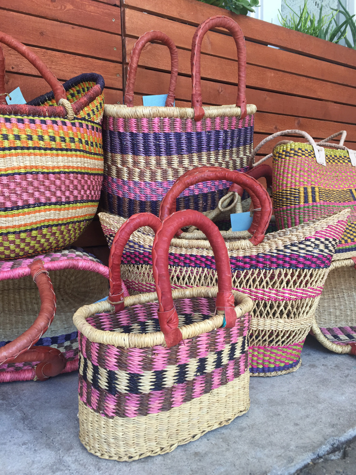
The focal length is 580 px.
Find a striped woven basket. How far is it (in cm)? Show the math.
Pixel: (254, 272)
Endpoints: (99, 215), (317, 300)
Size in pixels = √((317 − 99)² + (300 − 215)²) = 234 px
Real size ≈ 40.6 cm
Distance from the camera = focal length × real size / size in pixels = 580 × 40.6 / 234 = 100.6 cm
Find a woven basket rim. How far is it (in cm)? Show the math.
Pixel: (155, 335)
Endpoints: (77, 328), (253, 305)
Size in pixels = √((253 − 77)² + (328 − 305)²) = 177 px
Real size ≈ 24.9 cm
Distance from the camera = focal length × real size / size in pixels = 580 × 24.9 / 177 = 81.6 cm
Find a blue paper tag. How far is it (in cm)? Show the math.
Pixel: (155, 100)
Endpoints: (143, 100), (175, 101)
Size in pixels = √((175 − 143)² + (101 − 100)²) = 32 px
Real size ≈ 6.7 cm
Distance from the camera = focal length × real size / size in pixels = 580 × 6.7 / 32 = 121.4 cm
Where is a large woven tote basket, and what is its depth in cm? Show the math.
Pixel: (160, 355)
Endpoints: (130, 458), (203, 216)
Size in pixels = √((203 − 130)² + (458 − 216)²) = 253 px
Real size ≈ 35.7 cm
Distance from the camera = focal length × real size / size in pixels = 580 × 35.7 / 253 = 81.8 cm
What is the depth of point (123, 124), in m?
1.116
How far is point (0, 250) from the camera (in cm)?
97.5
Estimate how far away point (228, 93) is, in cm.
161.9
